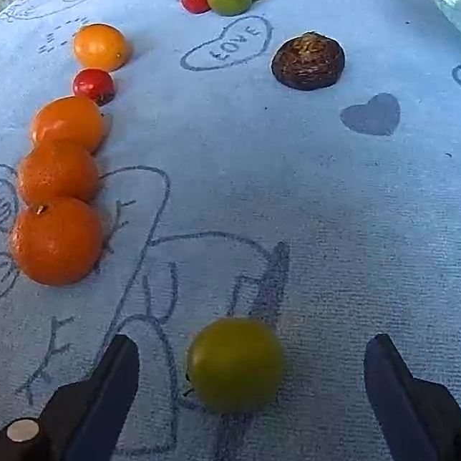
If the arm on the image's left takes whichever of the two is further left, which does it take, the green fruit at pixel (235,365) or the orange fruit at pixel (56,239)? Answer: the orange fruit
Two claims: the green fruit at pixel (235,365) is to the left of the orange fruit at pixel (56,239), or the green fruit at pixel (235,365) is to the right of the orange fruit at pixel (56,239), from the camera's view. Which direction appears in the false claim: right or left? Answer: left
